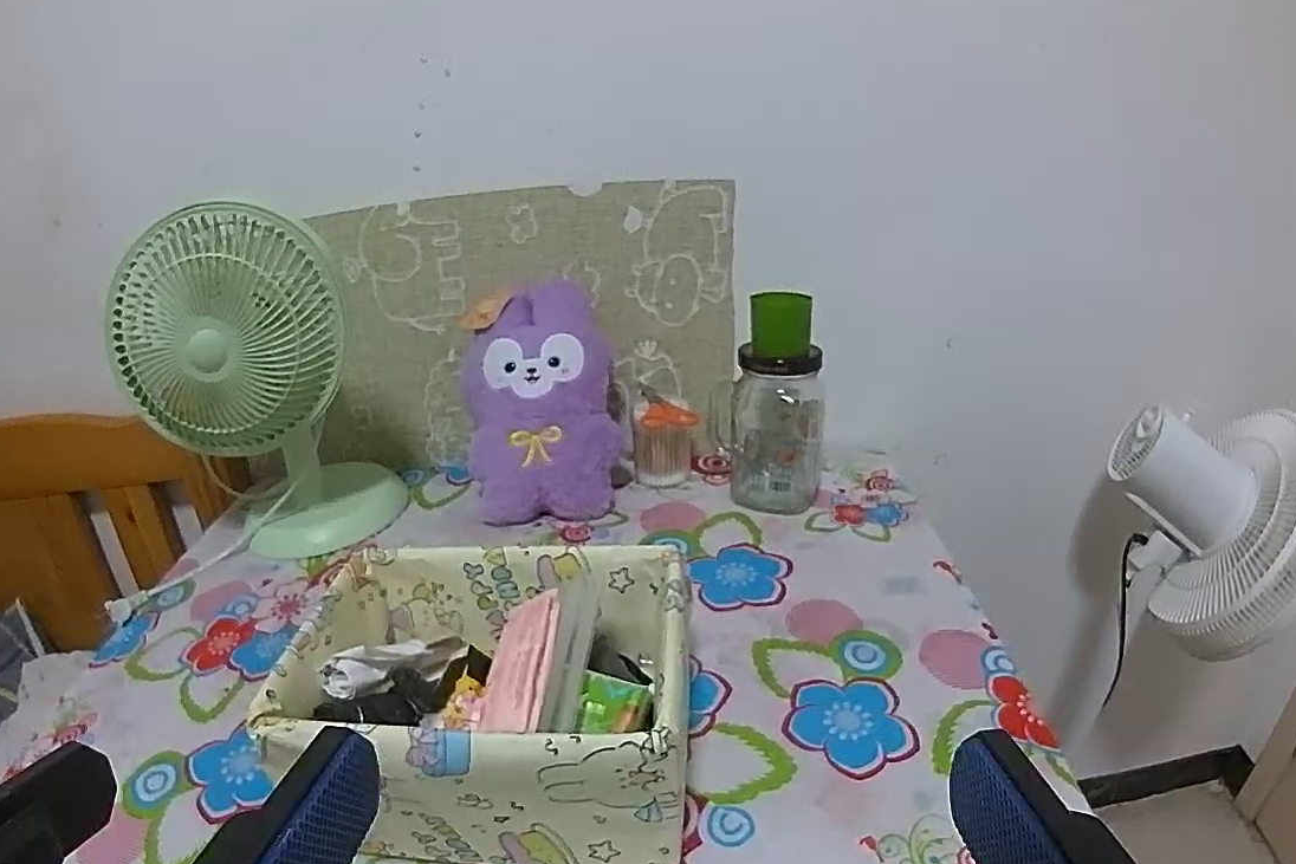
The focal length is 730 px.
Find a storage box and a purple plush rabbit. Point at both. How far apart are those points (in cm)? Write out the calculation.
Storage box: at (467, 797), depth: about 28.8 cm
Purple plush rabbit: at (546, 440), depth: about 60.9 cm
Offset across the image: about 19.1 cm
Depth offset = 60.9 - 28.8 = 32.1 cm
Straight-line distance = sqrt(offset across the image^2 + depth offset^2) = sqrt(19.1^2 + 32.1^2) = 37.4 cm
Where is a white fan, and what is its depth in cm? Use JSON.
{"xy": [1249, 508], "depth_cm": 55.8}
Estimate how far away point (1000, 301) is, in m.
0.674
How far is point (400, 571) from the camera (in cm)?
41.0
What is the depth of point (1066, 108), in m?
0.569
